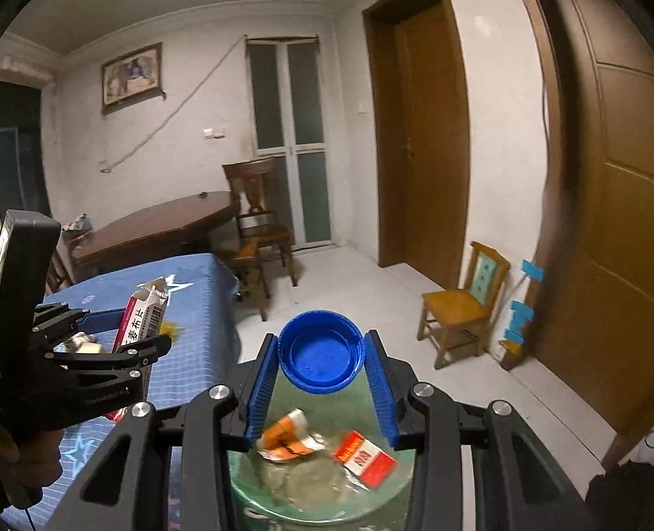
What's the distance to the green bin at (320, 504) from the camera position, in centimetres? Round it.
24 centimetres

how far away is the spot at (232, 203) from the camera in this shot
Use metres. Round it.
1.37 metres

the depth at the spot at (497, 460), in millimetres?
46 millimetres

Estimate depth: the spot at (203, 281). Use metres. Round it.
0.54 metres

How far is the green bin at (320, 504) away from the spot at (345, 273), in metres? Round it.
1.88 metres

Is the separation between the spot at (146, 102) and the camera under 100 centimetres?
nope

